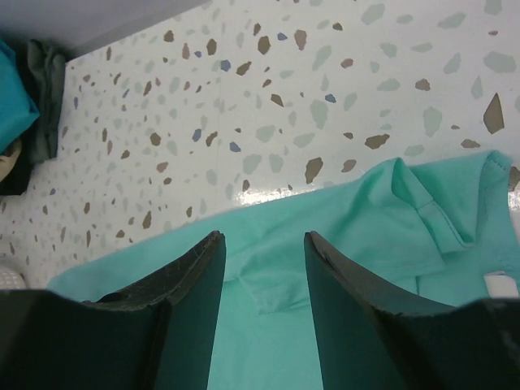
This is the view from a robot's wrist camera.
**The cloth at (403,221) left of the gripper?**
nope

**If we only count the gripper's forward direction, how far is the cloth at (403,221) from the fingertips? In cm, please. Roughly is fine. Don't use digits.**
six centimetres

